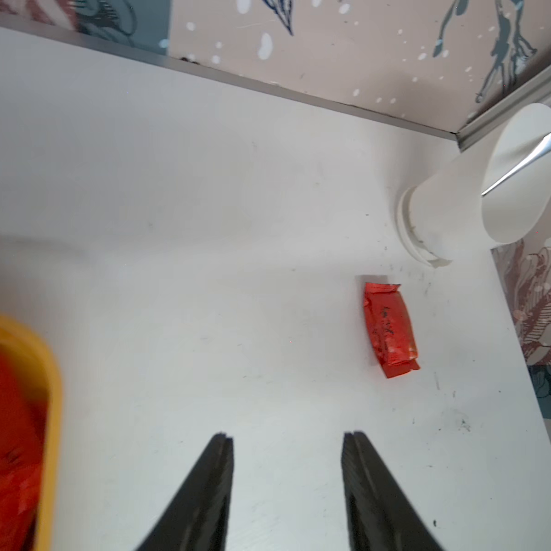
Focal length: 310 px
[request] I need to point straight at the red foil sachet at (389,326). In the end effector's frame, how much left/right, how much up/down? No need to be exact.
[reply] Right 11cm, down 13cm.
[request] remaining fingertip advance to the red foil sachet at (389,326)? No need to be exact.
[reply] About 23cm.
